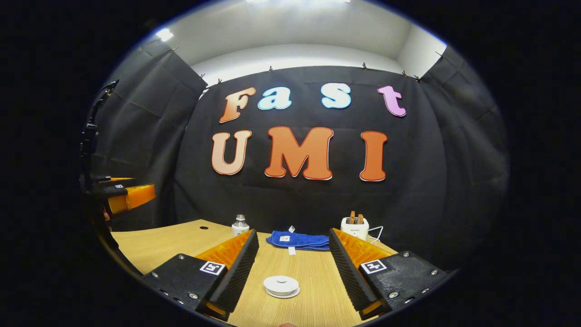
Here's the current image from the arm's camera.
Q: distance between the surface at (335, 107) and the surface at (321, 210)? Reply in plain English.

Taking depth into account, the surface at (335, 107) and the surface at (321, 210) are 677 millimetres apart.

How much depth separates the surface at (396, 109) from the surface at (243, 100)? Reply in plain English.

Behind the surface at (396, 109), at a greater camera distance, sits the surface at (243, 100), by 280 millimetres.

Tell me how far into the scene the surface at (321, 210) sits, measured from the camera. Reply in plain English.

In this image, the depth of the surface at (321, 210) is roughly 735 millimetres.

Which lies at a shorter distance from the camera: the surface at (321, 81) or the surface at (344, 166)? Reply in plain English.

Measured from the camera, the closer of the surface at (321, 81) and the surface at (344, 166) is the surface at (344, 166).

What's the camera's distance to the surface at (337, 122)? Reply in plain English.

Relative to the camera, the surface at (337, 122) sits at a depth of 760 millimetres.

